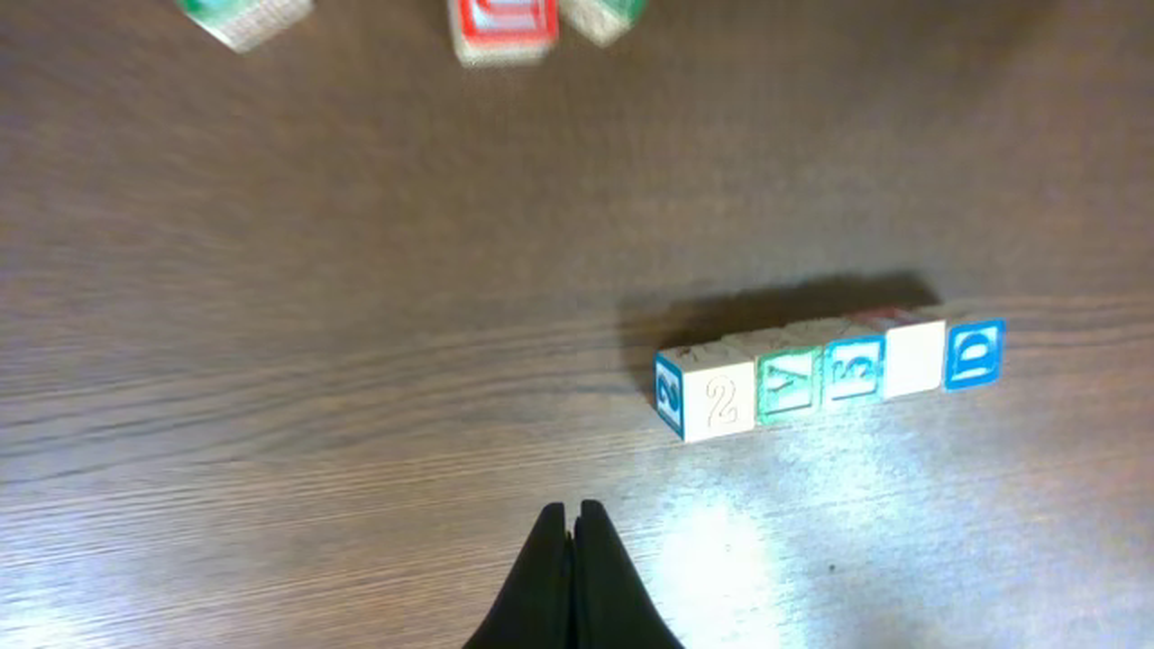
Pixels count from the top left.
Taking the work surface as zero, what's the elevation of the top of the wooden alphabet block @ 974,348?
3.3 cm
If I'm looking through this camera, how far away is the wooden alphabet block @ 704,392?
22.4 cm
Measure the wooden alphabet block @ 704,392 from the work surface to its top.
3.1 cm
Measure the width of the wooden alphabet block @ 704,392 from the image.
3.9 cm
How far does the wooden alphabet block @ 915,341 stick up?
3.2 cm
